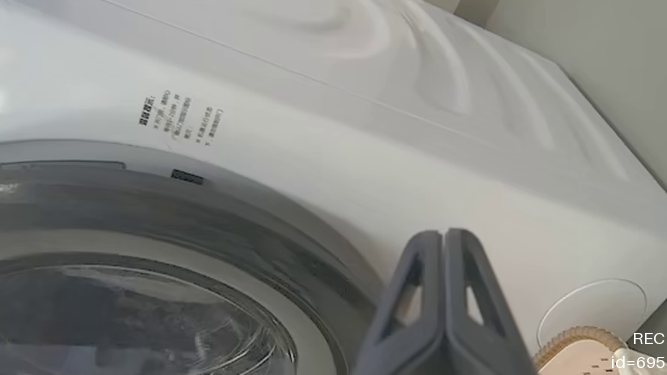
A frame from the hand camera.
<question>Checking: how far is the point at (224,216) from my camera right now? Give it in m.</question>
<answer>0.362 m</answer>
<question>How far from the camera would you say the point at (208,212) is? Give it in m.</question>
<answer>0.361 m</answer>
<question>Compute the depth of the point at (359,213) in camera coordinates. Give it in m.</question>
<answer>0.403 m</answer>
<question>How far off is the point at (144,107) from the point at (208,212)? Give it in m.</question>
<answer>0.072 m</answer>
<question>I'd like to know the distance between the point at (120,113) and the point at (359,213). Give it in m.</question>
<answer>0.160 m</answer>
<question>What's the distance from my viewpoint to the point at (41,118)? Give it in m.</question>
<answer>0.360 m</answer>
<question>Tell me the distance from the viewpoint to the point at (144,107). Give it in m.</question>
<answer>0.361 m</answer>
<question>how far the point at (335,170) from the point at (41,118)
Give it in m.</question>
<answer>0.173 m</answer>
